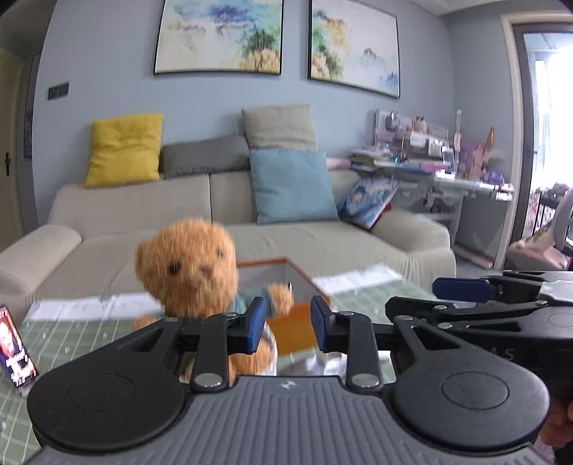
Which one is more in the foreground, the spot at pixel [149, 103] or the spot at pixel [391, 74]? The spot at pixel [149, 103]
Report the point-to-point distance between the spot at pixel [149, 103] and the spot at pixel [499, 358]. ~1.657 meters
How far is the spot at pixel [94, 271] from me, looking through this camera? ~0.742 meters
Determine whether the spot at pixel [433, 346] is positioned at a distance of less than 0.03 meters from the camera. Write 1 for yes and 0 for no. 0
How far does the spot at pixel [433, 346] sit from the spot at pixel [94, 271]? ~0.983 meters
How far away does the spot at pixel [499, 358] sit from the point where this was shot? ~0.053 meters
